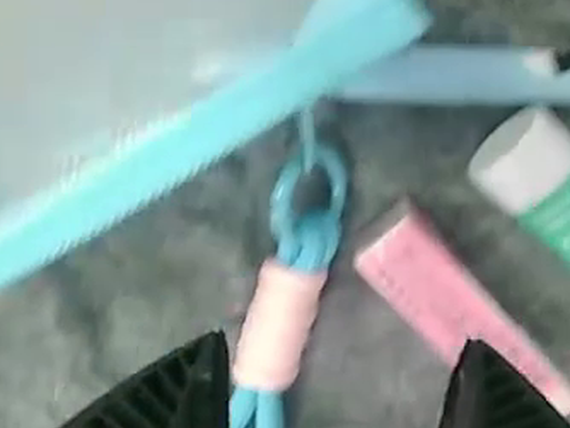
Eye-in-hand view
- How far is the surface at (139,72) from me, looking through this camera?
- 17.0 centimeters.
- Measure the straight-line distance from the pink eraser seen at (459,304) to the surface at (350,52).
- 6.2 centimeters.
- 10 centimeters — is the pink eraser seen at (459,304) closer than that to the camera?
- No.
